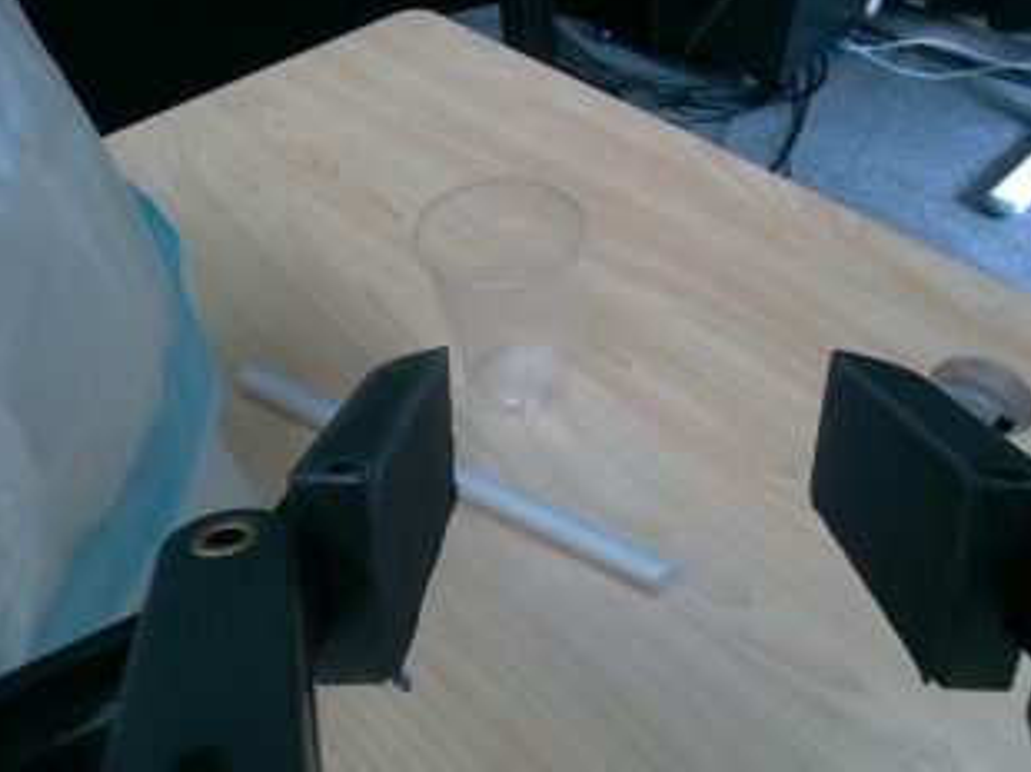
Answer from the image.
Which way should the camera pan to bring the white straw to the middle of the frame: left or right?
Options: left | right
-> left
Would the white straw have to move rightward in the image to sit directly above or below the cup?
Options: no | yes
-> yes
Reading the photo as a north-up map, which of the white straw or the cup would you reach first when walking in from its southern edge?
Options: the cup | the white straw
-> the white straw
